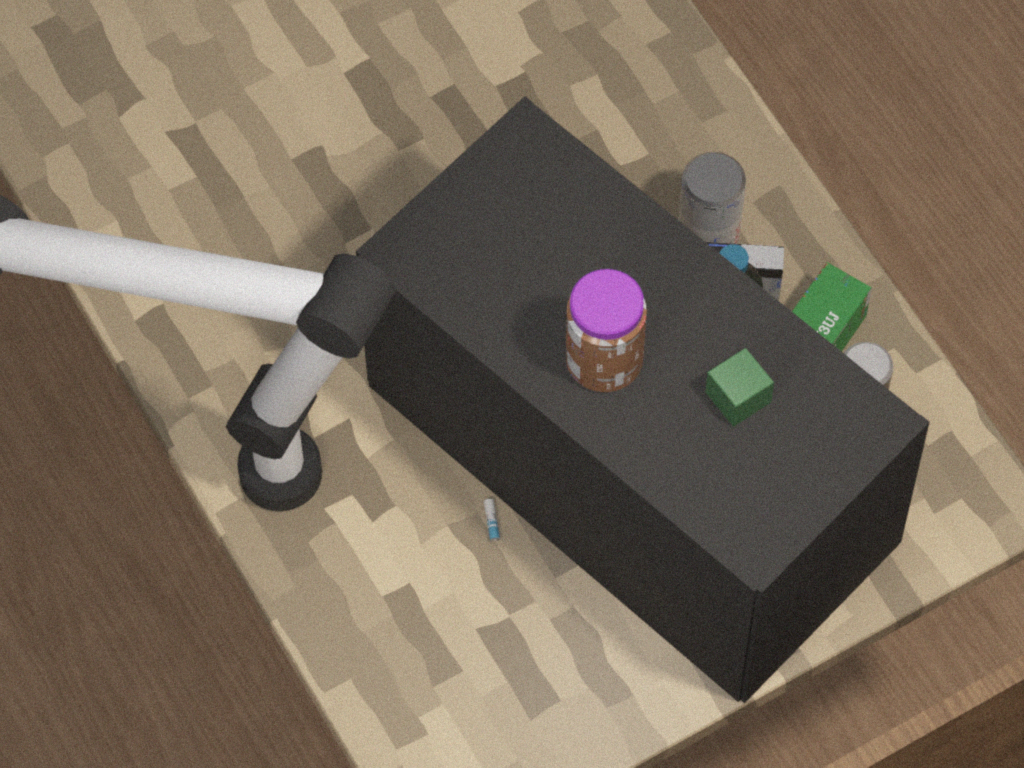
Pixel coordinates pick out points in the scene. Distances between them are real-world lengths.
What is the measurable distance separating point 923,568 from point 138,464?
129.1 cm

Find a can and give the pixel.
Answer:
[713, 197]

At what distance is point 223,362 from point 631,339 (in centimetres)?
58.8

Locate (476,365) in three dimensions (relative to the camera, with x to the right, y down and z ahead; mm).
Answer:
(-34, -18, 3390)

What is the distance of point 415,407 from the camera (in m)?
3.613

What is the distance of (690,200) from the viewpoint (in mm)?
3644

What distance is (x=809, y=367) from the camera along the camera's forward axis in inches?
132.62

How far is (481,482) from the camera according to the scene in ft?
11.897

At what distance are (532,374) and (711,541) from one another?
9.46 inches

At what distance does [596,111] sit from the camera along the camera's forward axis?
12.541ft

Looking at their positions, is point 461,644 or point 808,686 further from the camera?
point 808,686

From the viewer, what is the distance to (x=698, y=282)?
3.410 m

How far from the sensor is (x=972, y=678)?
4.378 meters

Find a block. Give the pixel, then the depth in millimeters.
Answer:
(739, 387), 3310 millimeters

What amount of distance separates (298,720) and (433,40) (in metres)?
0.948

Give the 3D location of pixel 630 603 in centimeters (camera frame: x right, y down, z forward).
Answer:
(11.9, 22.0, 354.9)

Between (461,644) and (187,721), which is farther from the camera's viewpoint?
(187,721)

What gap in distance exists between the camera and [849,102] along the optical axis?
4746 mm
